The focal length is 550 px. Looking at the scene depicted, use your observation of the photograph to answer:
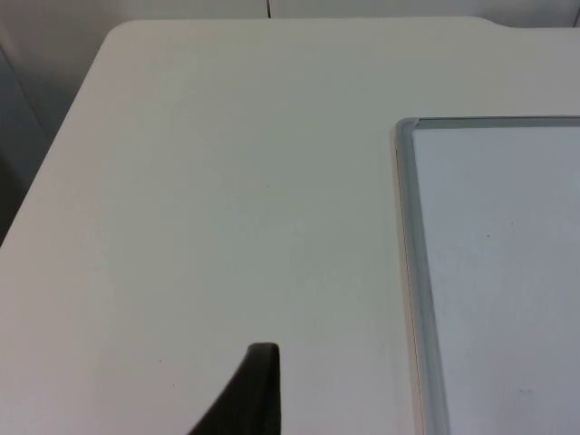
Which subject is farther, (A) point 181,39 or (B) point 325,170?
(A) point 181,39

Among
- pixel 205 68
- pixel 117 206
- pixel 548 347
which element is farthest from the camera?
pixel 205 68

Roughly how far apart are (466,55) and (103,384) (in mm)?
538

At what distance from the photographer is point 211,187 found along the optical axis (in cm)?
53.3

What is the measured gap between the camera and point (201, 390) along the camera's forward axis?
39.6 cm

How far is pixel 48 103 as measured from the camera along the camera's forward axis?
85.3cm

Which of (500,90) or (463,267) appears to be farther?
(500,90)

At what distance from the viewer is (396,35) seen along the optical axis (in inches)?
27.69

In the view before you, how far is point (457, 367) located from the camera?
40.1cm

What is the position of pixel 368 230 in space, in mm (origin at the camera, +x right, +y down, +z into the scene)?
(67, 3, 491)

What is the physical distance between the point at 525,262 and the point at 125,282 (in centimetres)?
33.0

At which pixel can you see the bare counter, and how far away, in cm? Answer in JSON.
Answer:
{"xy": [227, 181], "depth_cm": 53.8}

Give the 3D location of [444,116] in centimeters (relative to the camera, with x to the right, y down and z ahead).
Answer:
(16.0, -11.8, 59.2)

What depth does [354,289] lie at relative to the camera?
450mm

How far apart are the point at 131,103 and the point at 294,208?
24.7 centimetres

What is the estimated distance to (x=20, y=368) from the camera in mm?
410

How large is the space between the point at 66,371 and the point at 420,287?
0.275m

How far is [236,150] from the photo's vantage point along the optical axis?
1.862ft
